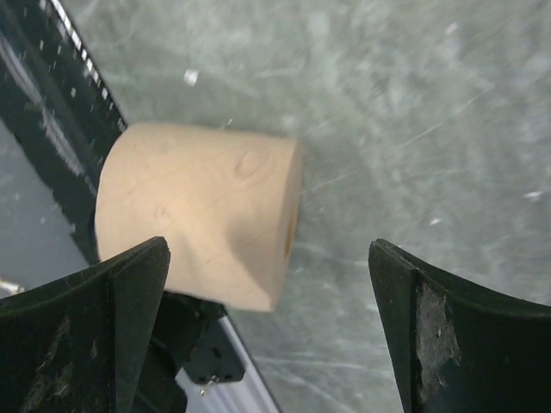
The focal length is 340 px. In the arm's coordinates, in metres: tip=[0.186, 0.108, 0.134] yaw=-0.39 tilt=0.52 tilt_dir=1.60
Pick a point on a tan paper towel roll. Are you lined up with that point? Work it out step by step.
Tan paper towel roll: pixel (215, 191)
Going straight down, the gripper lands at: (294, 203)
Offset right in the picture ≈ -0.040 m
Offset up in the picture ≈ 0.008 m
Picture right, in the arm's axes = (cos(yaw), sin(yaw)) = (cos(-0.39), sin(-0.39)) = (0.925, -0.380)
Picture up, in the arm's axes = (-sin(yaw), cos(yaw)) = (0.380, 0.925)
Move = offset right × picture right + offset up × picture up = -0.040 × (0.925, -0.380) + 0.008 × (0.380, 0.925) = (-0.034, 0.023) m
Goal = tip + move = (0.186, 0.108) + (-0.034, 0.023) = (0.152, 0.131) m
Length of the move = √((-0.034)² + 0.023²) = 0.041 m
Lined up (within 0.02 m)? 0.041 ≥ 0.02, so no
